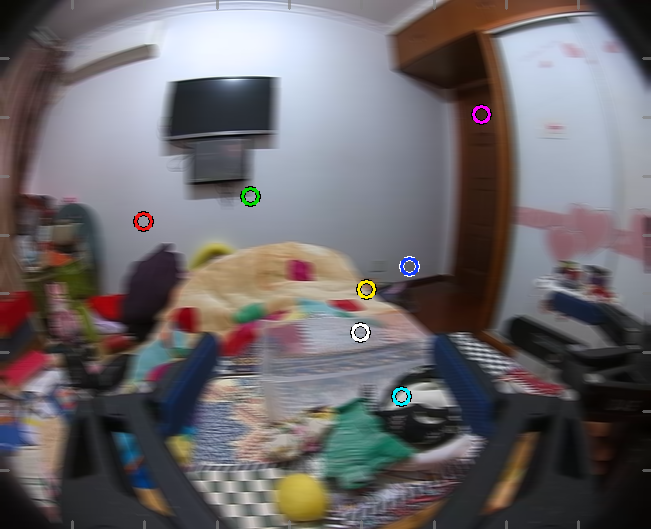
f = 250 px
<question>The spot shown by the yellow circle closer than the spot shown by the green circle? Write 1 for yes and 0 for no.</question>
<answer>1</answer>
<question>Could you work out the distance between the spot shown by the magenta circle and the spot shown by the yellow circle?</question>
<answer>6.5 feet.</answer>
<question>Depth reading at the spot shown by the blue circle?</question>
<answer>7.3 feet.</answer>
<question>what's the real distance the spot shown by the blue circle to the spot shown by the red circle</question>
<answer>7.2 feet.</answer>
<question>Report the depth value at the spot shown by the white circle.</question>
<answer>1.7 feet.</answer>
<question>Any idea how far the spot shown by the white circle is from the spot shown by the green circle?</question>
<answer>4.4 feet.</answer>
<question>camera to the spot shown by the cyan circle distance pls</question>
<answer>0.8 feet.</answer>
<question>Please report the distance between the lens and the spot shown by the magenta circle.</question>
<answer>5.3 feet.</answer>
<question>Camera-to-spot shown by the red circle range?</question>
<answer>4.3 feet.</answer>
